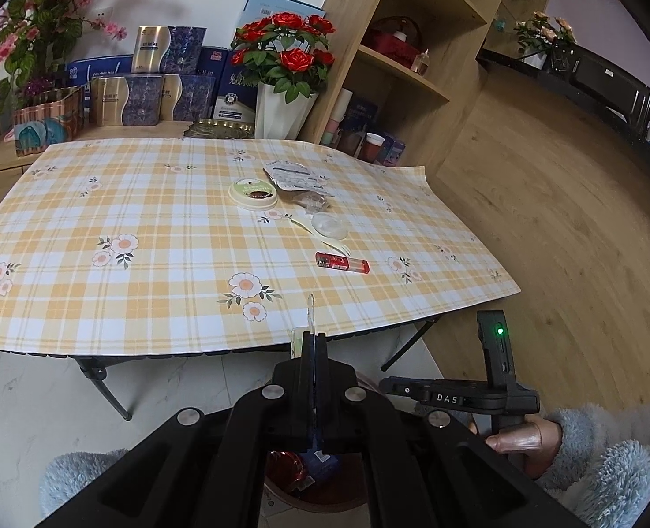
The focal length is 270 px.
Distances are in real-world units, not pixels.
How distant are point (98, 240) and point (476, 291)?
2.213 ft

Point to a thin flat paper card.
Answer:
(311, 316)

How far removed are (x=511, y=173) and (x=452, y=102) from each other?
32.3 cm

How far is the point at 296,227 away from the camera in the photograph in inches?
17.14

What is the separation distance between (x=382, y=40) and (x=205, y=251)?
0.96 m

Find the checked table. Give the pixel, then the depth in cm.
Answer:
(138,241), 29.1 cm

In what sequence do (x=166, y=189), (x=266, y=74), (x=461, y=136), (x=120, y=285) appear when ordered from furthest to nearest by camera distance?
(x=461, y=136) > (x=266, y=74) > (x=166, y=189) > (x=120, y=285)

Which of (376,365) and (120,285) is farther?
(376,365)

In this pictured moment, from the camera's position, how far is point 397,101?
980 mm

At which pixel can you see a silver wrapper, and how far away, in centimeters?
(292,176), 51.5 centimeters

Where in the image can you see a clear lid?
(330,228)

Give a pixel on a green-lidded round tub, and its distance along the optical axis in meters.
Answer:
(253, 193), 0.432 meters

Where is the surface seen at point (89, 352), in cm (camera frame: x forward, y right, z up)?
(17.3, -22.1, -8.3)

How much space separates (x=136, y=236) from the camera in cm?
29.5

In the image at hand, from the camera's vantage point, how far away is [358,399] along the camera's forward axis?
7.5cm

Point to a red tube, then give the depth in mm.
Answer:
[343,262], 403 mm

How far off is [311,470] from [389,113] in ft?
4.12

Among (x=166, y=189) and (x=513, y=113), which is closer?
(x=166, y=189)

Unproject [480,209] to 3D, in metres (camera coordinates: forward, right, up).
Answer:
(0.827, 0.548, 0.192)

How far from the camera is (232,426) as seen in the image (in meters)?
0.06

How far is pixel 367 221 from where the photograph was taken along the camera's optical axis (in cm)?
54.4

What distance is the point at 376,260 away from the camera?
45.1cm

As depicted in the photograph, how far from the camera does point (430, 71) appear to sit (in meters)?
0.80
